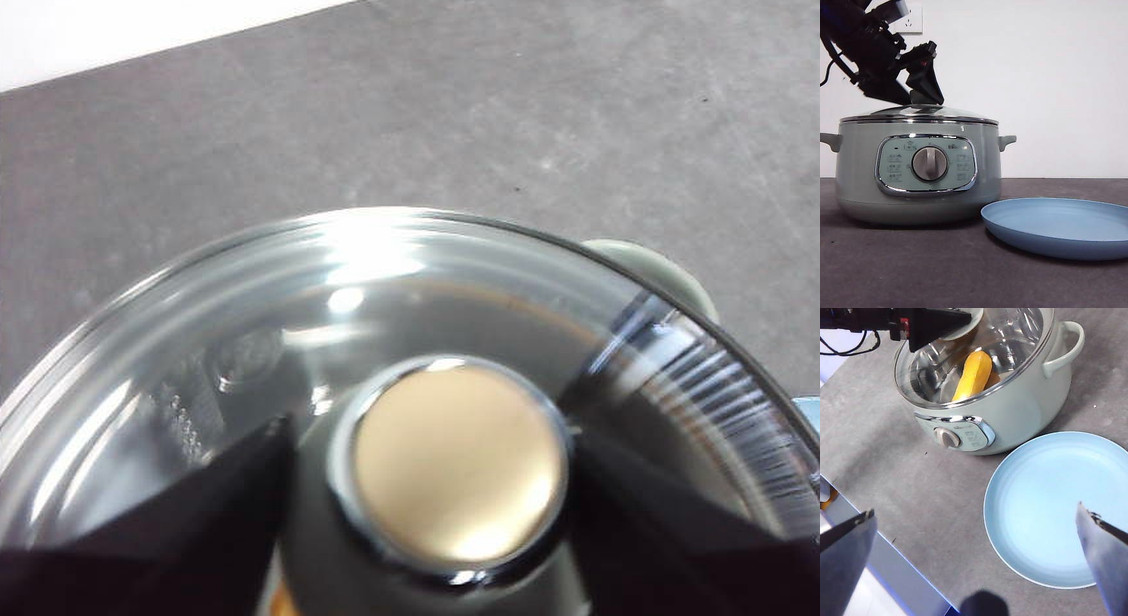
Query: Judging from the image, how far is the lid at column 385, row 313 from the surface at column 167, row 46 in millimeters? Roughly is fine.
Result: 450 millimeters.
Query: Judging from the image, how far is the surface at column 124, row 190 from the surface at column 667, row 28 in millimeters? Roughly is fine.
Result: 536 millimeters.
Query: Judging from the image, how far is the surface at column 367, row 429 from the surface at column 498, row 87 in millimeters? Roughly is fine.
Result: 476 millimeters.
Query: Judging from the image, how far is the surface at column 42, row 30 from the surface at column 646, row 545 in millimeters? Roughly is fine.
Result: 572 millimeters.
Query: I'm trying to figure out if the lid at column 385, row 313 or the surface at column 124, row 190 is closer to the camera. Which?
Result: The lid at column 385, row 313.
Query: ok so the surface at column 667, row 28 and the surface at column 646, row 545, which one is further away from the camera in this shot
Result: The surface at column 667, row 28.
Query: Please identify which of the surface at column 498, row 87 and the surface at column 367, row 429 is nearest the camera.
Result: The surface at column 367, row 429.
